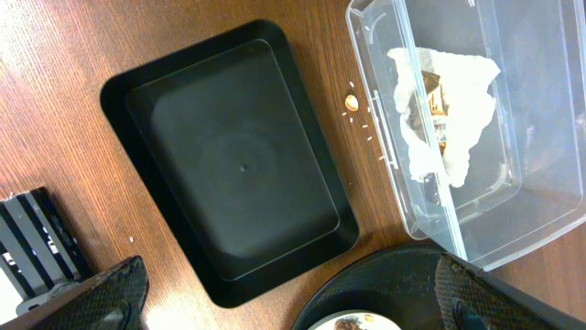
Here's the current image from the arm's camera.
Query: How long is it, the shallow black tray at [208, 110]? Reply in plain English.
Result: Around 281 mm long.
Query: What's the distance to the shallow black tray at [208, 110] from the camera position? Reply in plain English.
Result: The shallow black tray at [208, 110] sits about 328 mm away.
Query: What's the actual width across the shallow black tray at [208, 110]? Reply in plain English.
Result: About 199 mm, judging by the image.
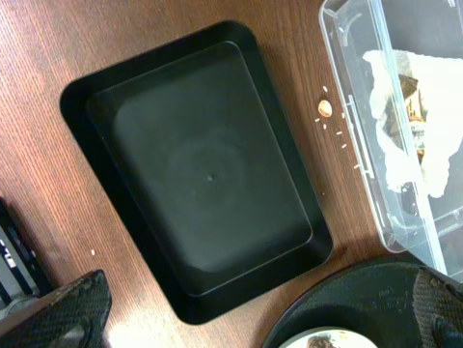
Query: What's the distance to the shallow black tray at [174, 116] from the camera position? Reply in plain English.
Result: The shallow black tray at [174, 116] sits about 328 mm away.
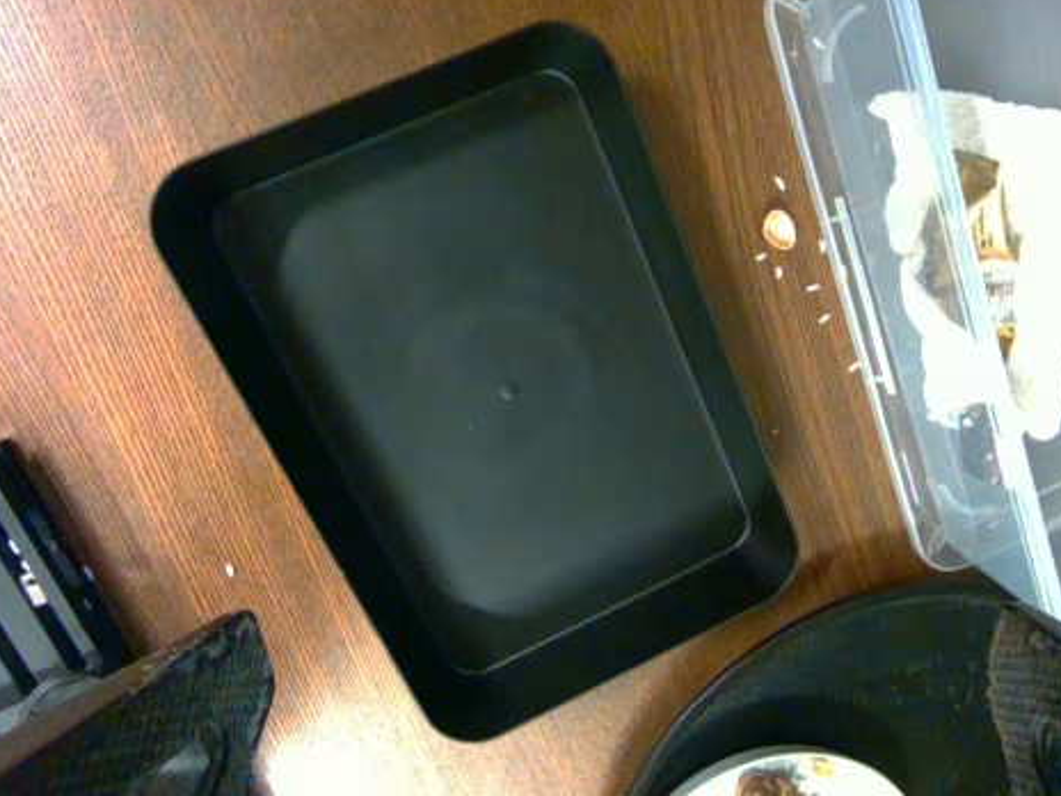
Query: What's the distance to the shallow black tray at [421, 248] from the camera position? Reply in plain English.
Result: The shallow black tray at [421, 248] sits about 328 mm away.
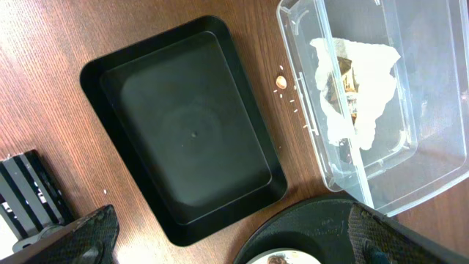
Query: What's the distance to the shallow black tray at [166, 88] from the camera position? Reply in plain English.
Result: The shallow black tray at [166, 88] sits about 328 mm away.
